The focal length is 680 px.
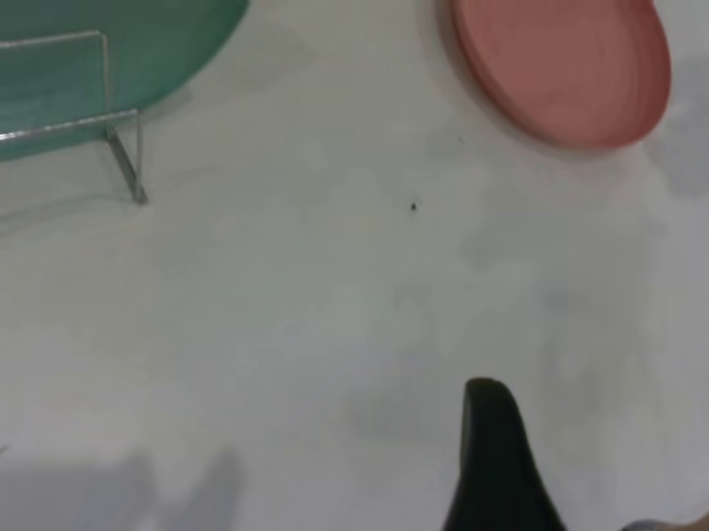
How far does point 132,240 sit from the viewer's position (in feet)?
1.157

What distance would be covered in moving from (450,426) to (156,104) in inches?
9.79

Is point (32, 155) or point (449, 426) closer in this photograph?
point (32, 155)

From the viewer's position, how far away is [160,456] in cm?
33.2

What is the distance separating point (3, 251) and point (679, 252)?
0.456 m

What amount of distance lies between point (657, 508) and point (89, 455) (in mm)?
351

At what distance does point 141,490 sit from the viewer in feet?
1.065

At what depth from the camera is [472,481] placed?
0.091 metres

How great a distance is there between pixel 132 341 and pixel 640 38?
17.95 inches

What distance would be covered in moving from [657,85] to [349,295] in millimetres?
321

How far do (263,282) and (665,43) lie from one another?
38.9cm

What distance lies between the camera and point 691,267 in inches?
20.58

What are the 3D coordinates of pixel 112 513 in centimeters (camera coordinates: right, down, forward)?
(-11.5, 11.2, 31.7)

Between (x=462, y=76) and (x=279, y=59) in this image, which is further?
(x=462, y=76)

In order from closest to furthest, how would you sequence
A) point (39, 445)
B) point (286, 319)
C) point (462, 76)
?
point (39, 445), point (286, 319), point (462, 76)

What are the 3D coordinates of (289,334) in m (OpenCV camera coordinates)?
(-0.040, 0.034, 0.375)

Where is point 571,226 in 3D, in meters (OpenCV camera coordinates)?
(0.148, -0.034, 0.483)

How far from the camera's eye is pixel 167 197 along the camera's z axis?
36.7cm

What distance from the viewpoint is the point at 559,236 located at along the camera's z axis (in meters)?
0.476

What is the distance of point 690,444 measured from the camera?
1.553 feet

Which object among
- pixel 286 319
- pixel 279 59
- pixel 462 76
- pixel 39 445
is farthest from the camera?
pixel 462 76

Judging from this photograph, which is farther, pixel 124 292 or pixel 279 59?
pixel 279 59

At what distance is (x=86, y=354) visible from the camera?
12.98 inches
